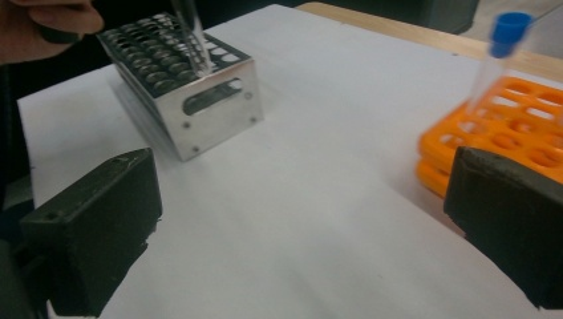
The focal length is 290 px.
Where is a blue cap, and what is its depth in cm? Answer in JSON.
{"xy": [513, 23], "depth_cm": 14.9}
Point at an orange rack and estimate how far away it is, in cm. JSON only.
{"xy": [513, 128], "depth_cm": 20.8}
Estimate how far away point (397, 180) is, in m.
0.24
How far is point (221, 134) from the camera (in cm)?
30.1
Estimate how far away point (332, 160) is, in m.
0.27
